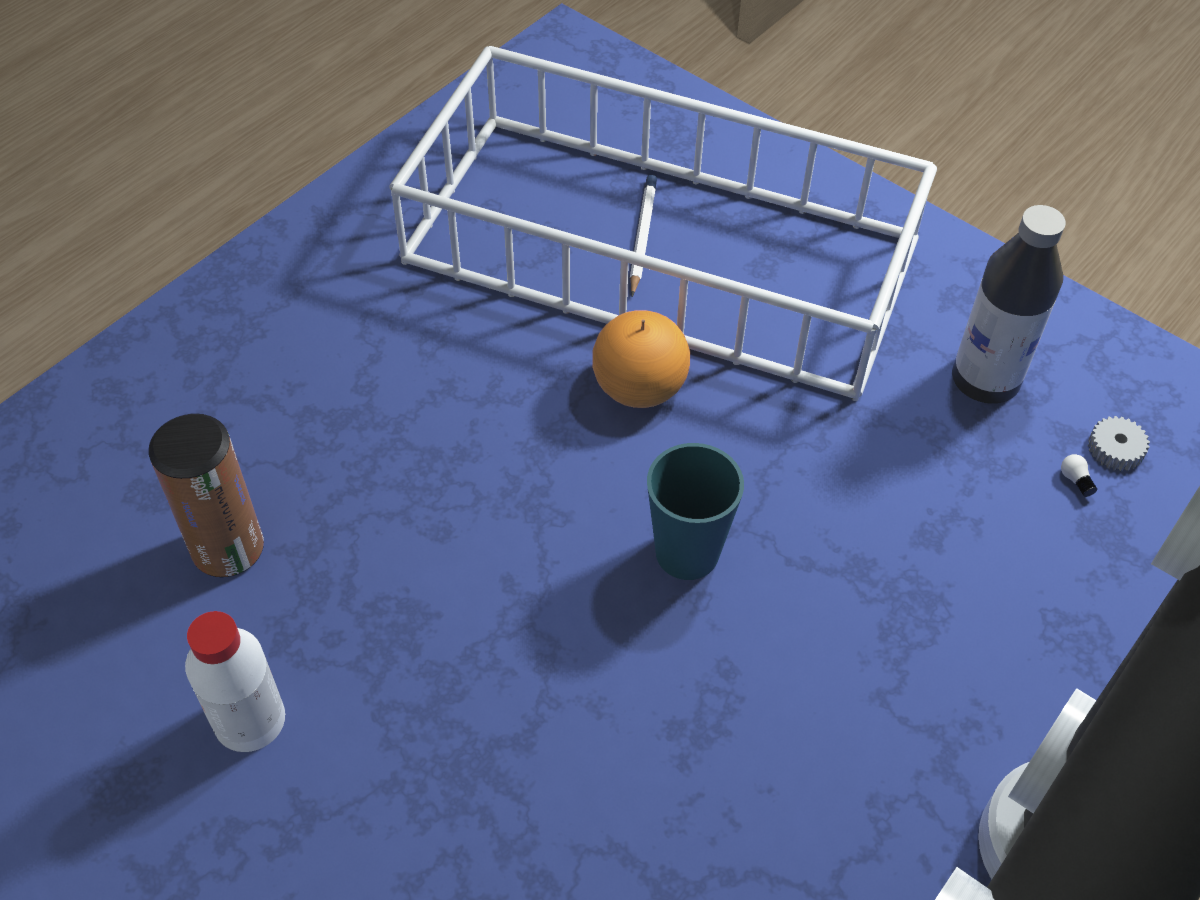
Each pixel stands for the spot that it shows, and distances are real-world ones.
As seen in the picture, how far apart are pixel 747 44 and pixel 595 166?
1556 mm

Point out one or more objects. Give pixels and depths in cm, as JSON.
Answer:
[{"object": "bulb", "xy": [1078, 474], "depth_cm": 107.4}, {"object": "gear", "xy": [1118, 443], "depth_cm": 109.4}]

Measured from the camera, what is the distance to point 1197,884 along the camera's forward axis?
1.546 feet

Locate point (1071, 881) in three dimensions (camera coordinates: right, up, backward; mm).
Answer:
(155, -142, -465)

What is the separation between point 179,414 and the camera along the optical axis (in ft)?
3.67

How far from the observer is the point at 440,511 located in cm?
106.7

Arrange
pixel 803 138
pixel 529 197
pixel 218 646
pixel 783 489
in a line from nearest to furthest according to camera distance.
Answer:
pixel 218 646 < pixel 783 489 < pixel 803 138 < pixel 529 197

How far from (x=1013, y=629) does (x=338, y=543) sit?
19.47 inches

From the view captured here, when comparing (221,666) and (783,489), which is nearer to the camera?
(221,666)

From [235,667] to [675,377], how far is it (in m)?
0.40

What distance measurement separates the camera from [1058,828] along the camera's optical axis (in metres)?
0.48

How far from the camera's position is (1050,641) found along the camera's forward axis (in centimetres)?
100.7

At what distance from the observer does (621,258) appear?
110.4 cm

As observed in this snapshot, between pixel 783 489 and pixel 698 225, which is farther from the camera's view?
pixel 698 225

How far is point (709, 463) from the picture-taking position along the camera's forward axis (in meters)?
1.00

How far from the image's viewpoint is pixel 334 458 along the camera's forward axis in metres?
1.09

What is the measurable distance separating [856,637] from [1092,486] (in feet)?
0.74

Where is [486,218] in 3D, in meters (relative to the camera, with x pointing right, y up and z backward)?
(-0.090, 0.185, -1.128)
